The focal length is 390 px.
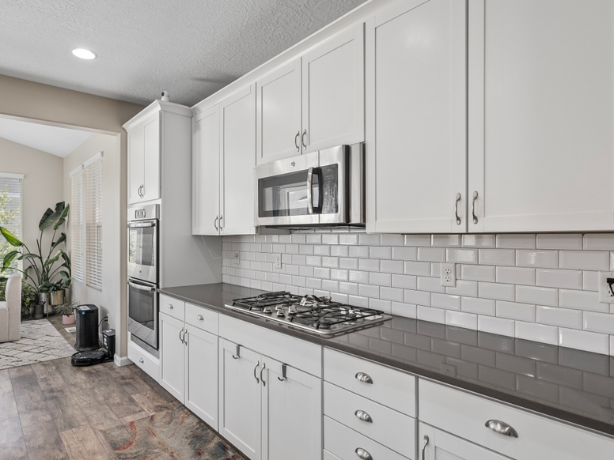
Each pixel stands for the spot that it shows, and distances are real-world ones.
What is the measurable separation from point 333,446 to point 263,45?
8.33ft

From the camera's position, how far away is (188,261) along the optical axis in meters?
3.44

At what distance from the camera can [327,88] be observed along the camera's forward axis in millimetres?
2197

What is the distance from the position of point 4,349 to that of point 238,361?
3.86 meters

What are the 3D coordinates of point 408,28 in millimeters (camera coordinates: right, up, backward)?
(455, 915, -1821)

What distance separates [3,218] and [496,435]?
7.60m

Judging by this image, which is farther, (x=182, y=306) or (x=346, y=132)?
(x=182, y=306)

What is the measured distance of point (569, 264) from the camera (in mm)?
1626

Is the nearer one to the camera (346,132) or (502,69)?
(502,69)

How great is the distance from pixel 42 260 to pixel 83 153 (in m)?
2.17

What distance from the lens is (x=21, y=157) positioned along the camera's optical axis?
20.9 feet

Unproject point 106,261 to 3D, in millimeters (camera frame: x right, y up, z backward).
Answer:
(-2379, -372, -4453)

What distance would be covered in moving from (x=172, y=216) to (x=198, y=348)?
3.98 ft

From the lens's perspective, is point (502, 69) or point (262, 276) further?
point (262, 276)

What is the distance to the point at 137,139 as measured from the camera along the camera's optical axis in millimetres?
3677

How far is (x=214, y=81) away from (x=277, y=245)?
5.15 feet

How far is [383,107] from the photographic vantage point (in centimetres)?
191

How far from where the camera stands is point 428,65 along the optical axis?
1.74 metres

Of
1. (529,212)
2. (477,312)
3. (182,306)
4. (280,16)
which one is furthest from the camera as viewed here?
(182,306)

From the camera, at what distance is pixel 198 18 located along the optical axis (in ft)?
7.83

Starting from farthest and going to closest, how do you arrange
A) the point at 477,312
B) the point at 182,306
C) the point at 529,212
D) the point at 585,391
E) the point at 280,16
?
the point at 182,306 → the point at 280,16 → the point at 477,312 → the point at 529,212 → the point at 585,391

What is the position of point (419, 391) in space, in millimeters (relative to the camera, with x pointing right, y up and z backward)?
(397, -576, -1409)

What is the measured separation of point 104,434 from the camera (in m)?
2.57
